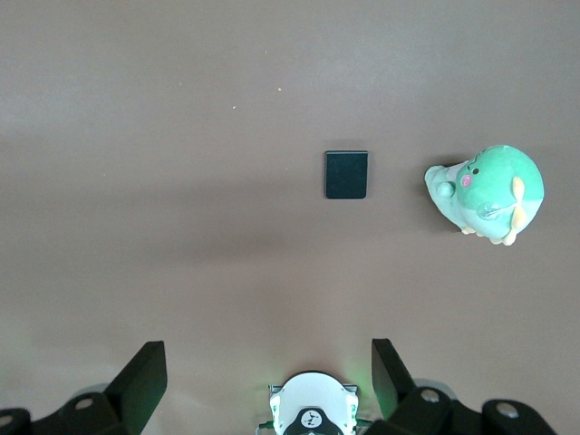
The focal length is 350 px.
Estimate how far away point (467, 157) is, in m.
0.60
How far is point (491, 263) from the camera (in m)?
0.65
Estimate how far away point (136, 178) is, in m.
0.64
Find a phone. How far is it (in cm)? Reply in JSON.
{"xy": [346, 175], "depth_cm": 60.8}
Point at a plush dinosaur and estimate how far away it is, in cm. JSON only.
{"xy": [489, 192], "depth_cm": 44.3}
